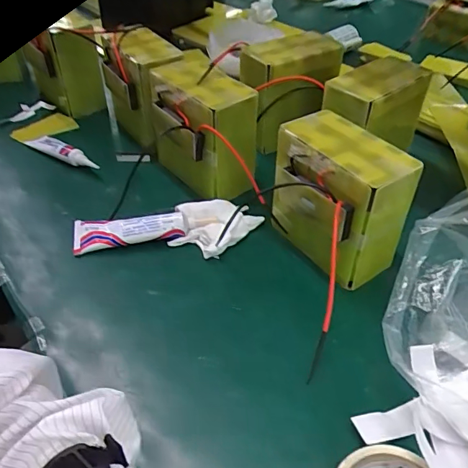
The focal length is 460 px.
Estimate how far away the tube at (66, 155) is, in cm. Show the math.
Opposite edges: (33, 139), (99, 168)
True size ~ 10.6 cm
Size in the image = sqrt((99 - 33)**2 + (168 - 139)**2) = 72 px
Distance = focal length * true size / size in the image = 460 * 10.6 / 72 = 67.7 cm
